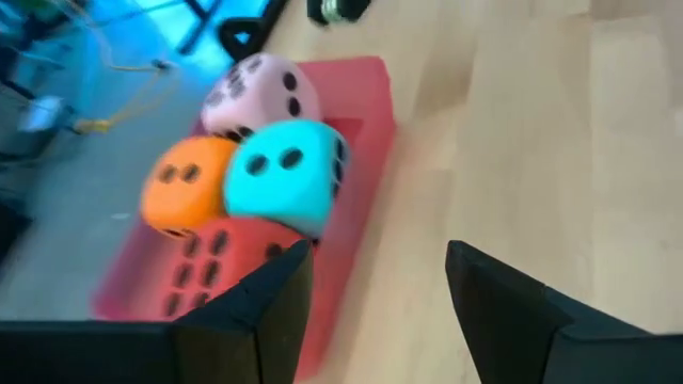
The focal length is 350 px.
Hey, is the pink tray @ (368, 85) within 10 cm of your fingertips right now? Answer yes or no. no
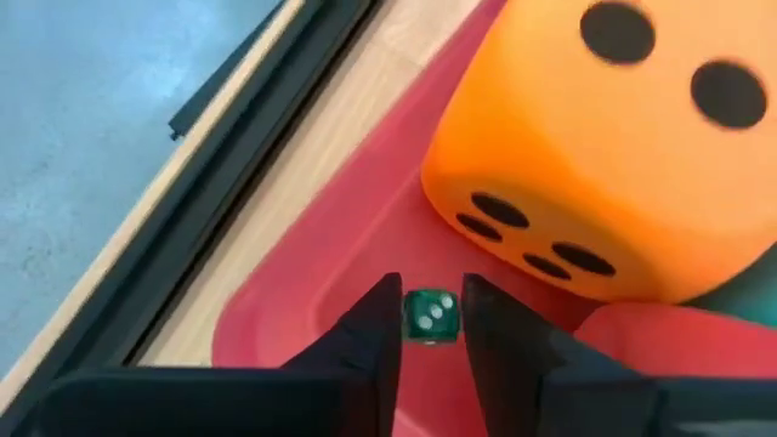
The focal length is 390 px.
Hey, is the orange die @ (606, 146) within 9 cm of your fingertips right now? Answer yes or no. yes
